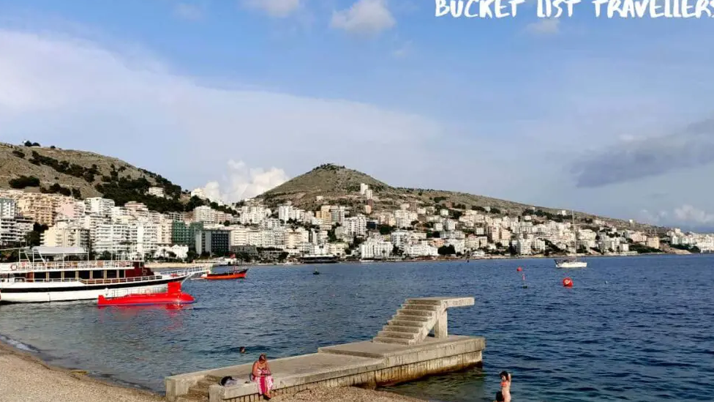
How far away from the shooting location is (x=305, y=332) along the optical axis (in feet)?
119

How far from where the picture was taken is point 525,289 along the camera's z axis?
75399 mm

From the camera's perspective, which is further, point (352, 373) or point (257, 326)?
point (257, 326)

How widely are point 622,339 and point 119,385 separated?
24162 millimetres

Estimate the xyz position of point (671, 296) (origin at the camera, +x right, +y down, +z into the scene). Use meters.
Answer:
(30.45, 9.21, 60.56)

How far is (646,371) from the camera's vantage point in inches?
912

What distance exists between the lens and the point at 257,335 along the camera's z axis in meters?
35.0

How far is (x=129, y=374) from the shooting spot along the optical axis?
23.0 metres

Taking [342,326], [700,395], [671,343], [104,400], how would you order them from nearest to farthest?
[104,400]
[700,395]
[671,343]
[342,326]

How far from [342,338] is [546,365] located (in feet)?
38.2

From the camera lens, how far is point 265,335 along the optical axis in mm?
35093

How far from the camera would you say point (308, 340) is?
32.3 m

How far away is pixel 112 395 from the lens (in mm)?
16644

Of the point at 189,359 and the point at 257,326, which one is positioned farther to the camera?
the point at 257,326

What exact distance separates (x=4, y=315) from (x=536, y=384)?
4275 cm

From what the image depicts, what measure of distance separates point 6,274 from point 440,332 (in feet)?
193

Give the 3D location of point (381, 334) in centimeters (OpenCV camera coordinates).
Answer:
(86, 470, 2204)

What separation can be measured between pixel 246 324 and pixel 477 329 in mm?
15238

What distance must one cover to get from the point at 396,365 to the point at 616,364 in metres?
10.7

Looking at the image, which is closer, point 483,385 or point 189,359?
point 483,385

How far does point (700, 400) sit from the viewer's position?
1909 centimetres

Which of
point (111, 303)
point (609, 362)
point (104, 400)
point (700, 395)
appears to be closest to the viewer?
point (104, 400)

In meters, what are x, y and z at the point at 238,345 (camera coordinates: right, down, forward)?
(-5.82, 7.14, 30.71)
